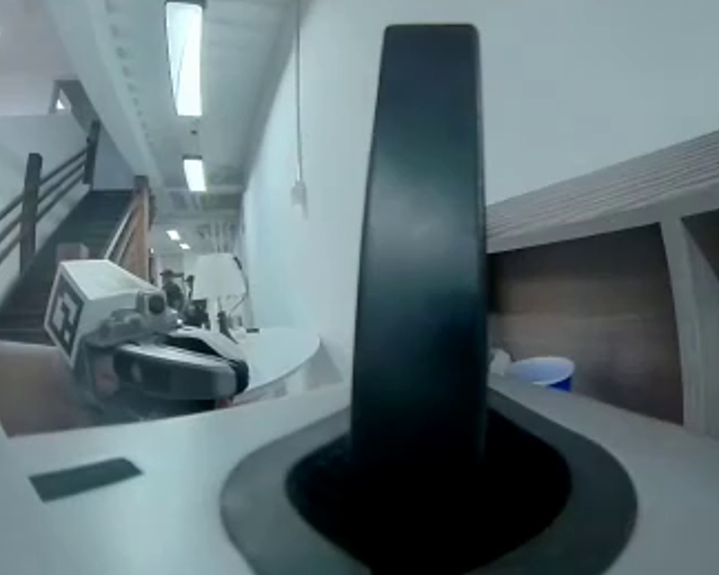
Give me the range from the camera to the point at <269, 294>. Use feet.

9 feet

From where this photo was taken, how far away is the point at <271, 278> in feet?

8 feet

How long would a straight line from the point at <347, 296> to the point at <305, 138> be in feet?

2 feet

